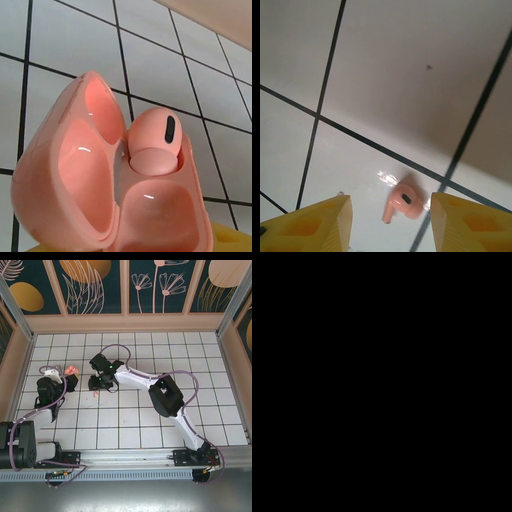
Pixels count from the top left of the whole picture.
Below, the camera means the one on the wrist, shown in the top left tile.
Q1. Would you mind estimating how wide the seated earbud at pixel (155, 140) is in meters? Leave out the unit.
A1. 0.014

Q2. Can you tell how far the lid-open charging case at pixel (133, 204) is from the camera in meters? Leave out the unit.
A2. 0.075

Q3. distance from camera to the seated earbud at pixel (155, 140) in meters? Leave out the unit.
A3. 0.087

